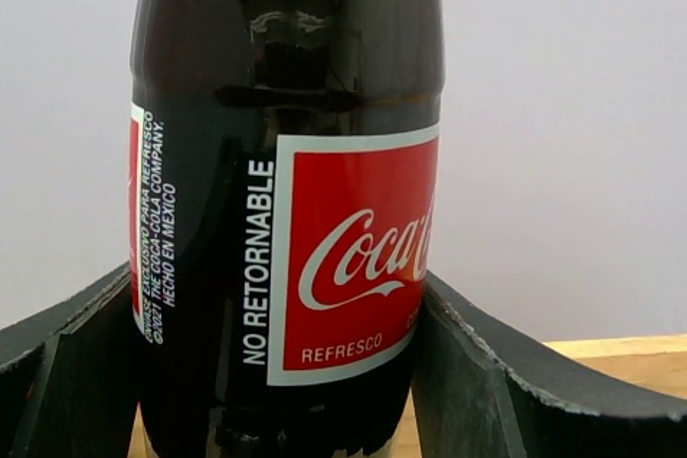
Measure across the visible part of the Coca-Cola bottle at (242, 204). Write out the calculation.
Actual span ≈ 5.4 cm
Endpoints: (130, 204), (431, 204)
Span in the image = 431 - 130 = 301 px
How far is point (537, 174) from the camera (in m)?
0.35
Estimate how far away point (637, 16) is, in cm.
33.0
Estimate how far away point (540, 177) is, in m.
0.35
